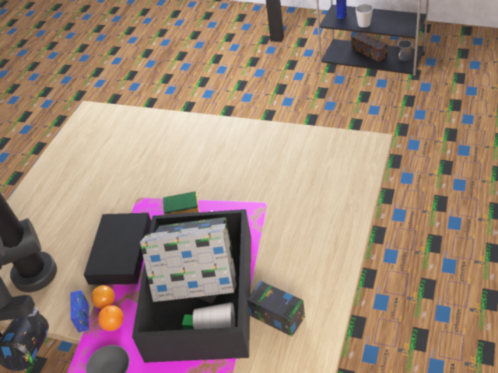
In this picture, how far from the camera is the box at pixel column 276, row 308?
[a] 1.5m
[b] 2.7m
-> a
In this picture, how far from the camera is the cup at pixel column 214, row 317?
[a] 1.5m
[b] 3.0m
[c] 0.8m
-> a
In this picture, how far from the camera is the point at column 436, row 67?
[a] 3.3m
[b] 1.7m
-> a
In this picture, how far from the camera is the point at column 213, row 228?
[a] 1.6m
[b] 0.7m
-> a
In this picture, how far from the camera is the point at column 11, row 324?
[a] 0.6m
[b] 5.1m
[c] 2.6m
[d] 1.3m
-> d
In this picture, how far from the camera is the point at column 53, row 129?
[a] 1.7m
[b] 3.3m
[c] 6.2m
-> b
Along the viewing direction, how far away is the point at column 233, row 249?
[a] 1.8m
[b] 1.1m
-> a
